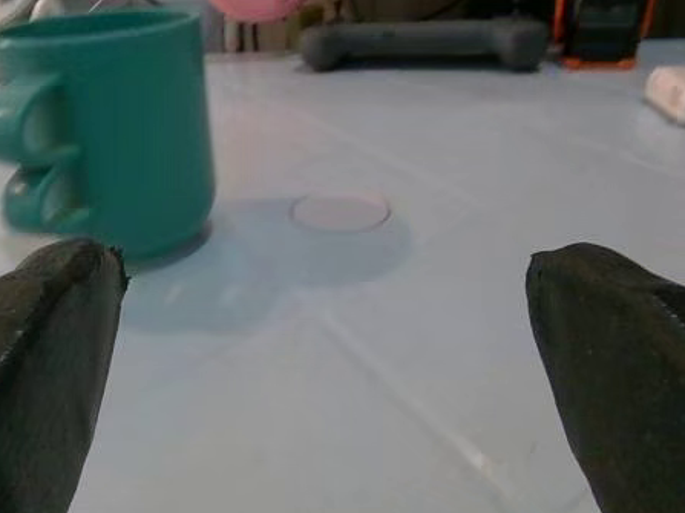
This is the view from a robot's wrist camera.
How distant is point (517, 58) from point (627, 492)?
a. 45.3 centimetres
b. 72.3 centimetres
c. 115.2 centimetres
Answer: a
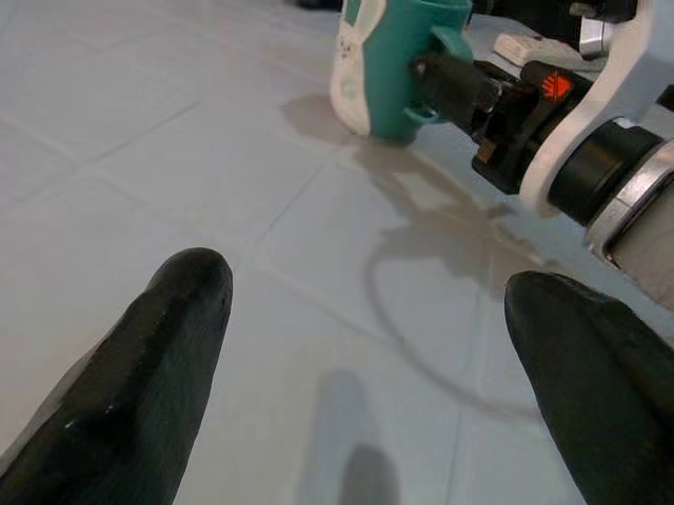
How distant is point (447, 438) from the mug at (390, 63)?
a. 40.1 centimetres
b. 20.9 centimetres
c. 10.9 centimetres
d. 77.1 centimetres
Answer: b
